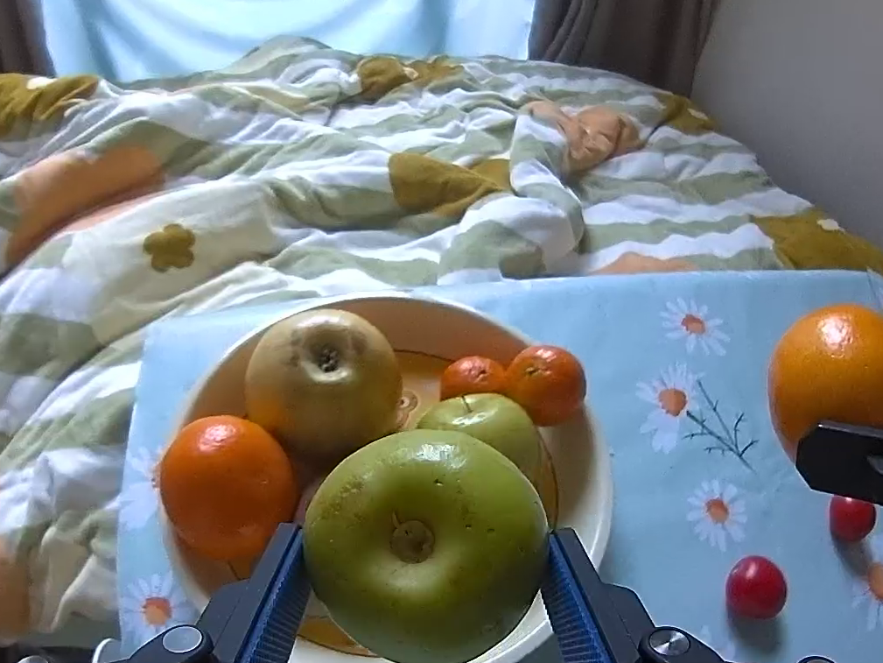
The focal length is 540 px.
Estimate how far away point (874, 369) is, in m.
0.106
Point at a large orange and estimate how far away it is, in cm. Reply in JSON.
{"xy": [224, 474], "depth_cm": 19.0}
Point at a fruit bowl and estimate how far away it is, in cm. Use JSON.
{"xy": [429, 331], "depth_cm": 28.9}
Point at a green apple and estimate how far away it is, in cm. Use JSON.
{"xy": [423, 529], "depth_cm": 9.7}
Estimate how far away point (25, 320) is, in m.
0.495
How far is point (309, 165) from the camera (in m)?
0.687
